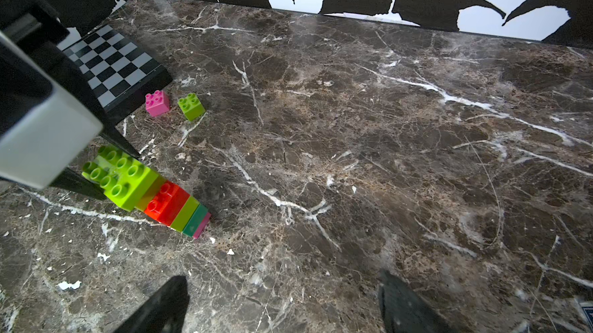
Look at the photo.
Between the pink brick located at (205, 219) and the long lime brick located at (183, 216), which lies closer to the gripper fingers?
the long lime brick

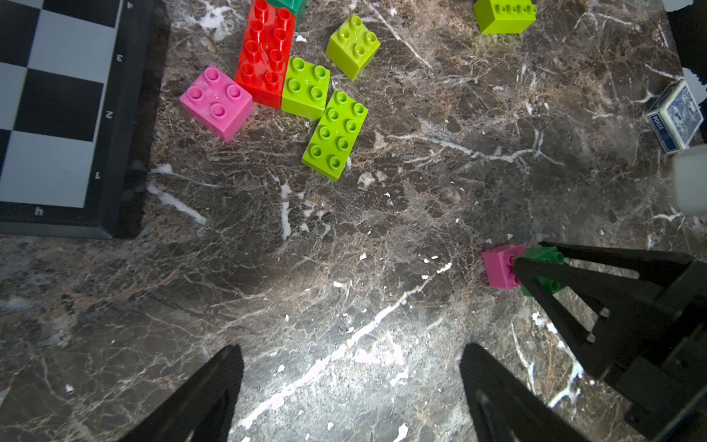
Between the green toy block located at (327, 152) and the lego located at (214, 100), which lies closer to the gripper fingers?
the green toy block

